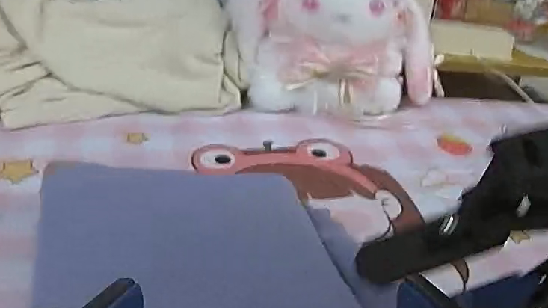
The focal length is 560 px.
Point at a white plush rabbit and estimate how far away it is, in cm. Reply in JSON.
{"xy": [337, 32], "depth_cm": 50.9}
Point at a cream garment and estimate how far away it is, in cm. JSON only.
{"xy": [92, 48], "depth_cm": 51.4}
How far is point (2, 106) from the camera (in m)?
0.470
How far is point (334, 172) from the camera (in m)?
0.470
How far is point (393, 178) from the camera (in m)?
0.470
